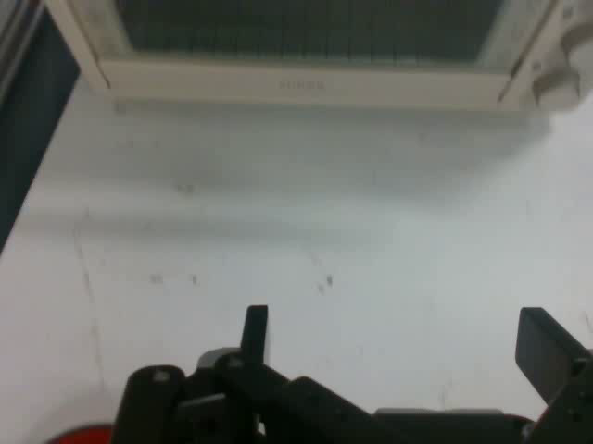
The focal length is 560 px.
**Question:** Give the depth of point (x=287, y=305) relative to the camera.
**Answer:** about 517 millimetres

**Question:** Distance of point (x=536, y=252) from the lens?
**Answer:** about 534 millimetres

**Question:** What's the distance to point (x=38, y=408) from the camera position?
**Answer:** about 486 millimetres

